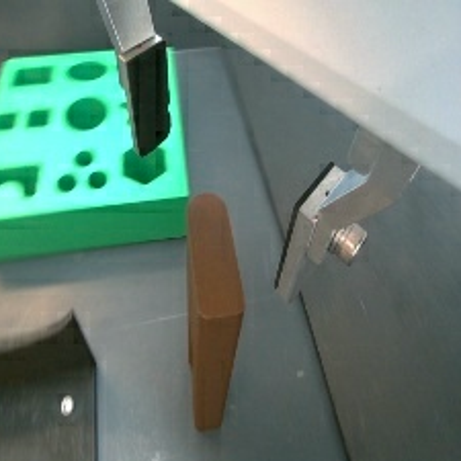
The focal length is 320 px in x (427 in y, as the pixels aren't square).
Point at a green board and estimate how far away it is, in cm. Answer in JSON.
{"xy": [54, 169], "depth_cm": 34.3}
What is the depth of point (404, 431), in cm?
23.5
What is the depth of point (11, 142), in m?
0.361
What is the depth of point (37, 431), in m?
0.265
